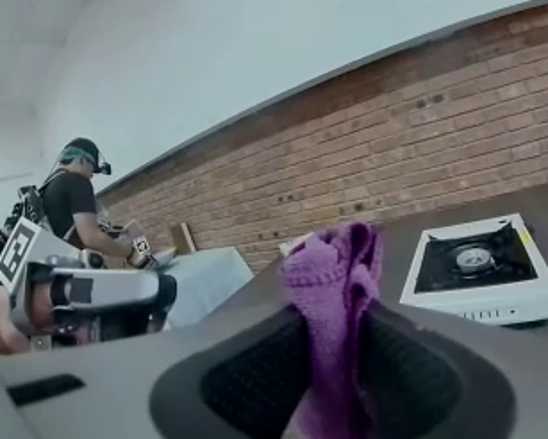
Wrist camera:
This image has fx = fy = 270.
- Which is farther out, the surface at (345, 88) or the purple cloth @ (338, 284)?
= surface at (345, 88)
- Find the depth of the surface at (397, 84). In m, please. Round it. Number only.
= 0.91
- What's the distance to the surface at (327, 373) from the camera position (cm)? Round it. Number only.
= 10
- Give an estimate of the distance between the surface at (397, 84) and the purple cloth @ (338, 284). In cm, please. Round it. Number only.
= 109
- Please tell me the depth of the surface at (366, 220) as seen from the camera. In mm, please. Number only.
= 1185
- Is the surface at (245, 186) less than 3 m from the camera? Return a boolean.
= true
